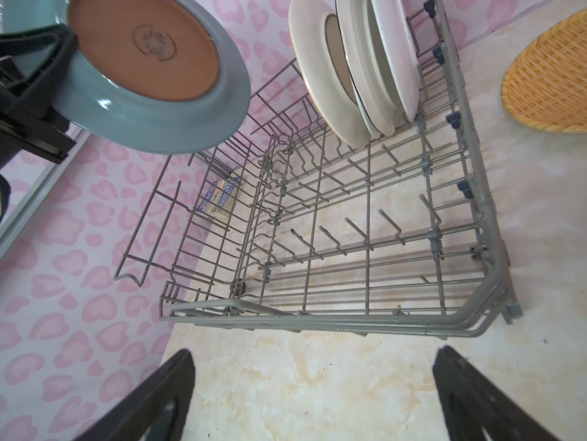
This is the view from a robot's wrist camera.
Input: Which way should the gripper drift, left or right, to bump into the yellow woven plate at (x=586, y=80)?
Output: right
Input: From which side should air be blown at the grey-blue plate at (x=165, y=127) to move it away from the photo's middle, left or right?
Output: right
